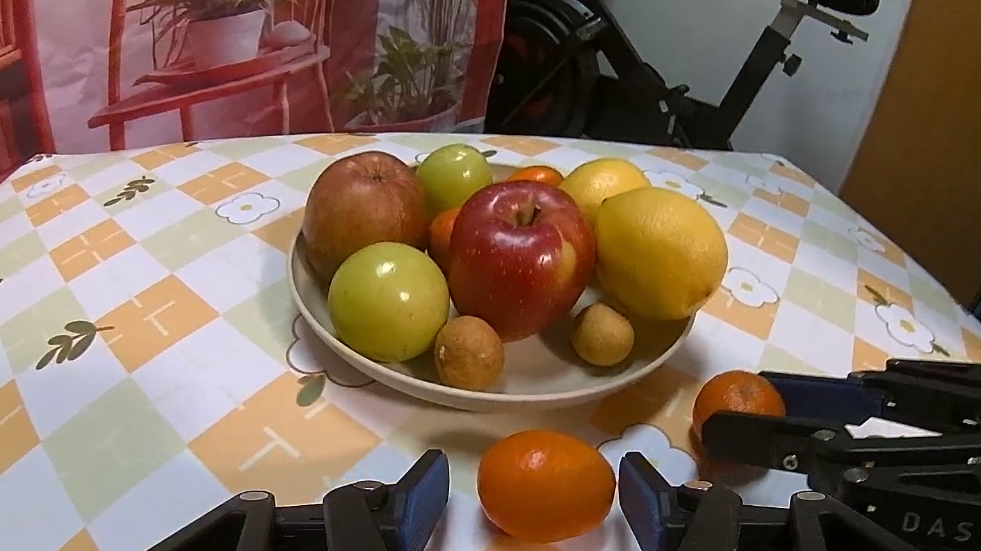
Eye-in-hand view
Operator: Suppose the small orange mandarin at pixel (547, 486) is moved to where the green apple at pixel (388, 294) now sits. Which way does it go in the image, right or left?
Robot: Left.
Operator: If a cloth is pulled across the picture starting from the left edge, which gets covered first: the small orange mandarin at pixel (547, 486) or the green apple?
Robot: The green apple.
